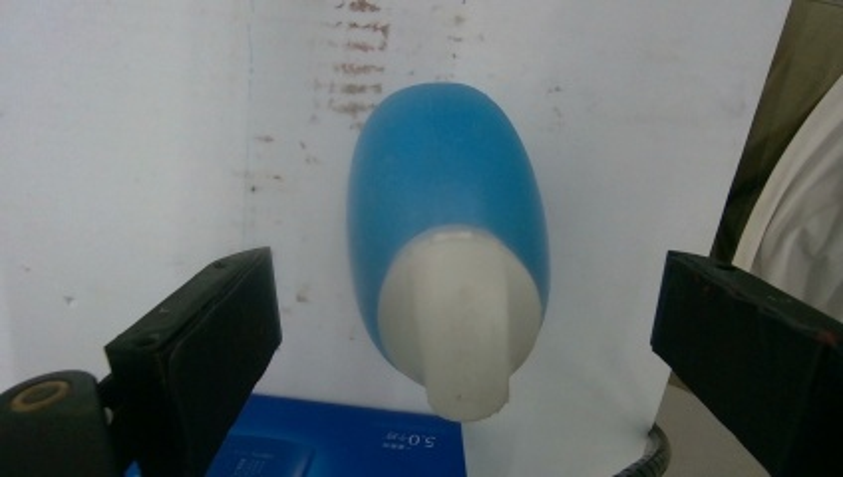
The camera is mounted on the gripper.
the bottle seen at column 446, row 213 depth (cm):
9
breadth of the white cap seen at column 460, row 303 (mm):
32
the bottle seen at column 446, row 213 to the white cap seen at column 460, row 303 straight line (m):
0.02
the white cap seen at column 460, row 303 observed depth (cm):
8
